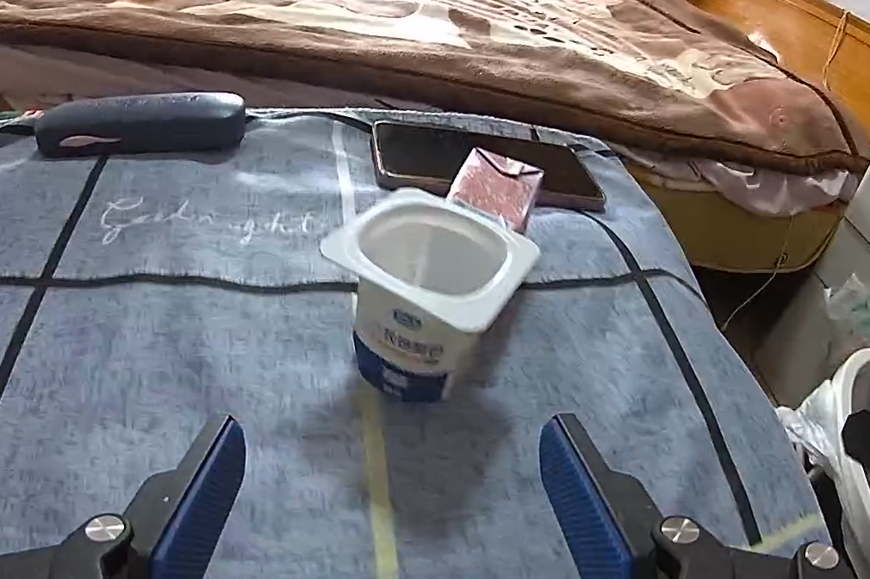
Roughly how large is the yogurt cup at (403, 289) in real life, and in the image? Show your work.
Actual span: about 7.3 cm
Endpoints: (356, 359), (462, 203)
Span in the image = sqrt((462 - 356)^2 + (359 - 203)^2) = 189 px
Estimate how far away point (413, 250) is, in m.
0.190
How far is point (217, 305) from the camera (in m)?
0.223
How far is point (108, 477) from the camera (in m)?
0.156
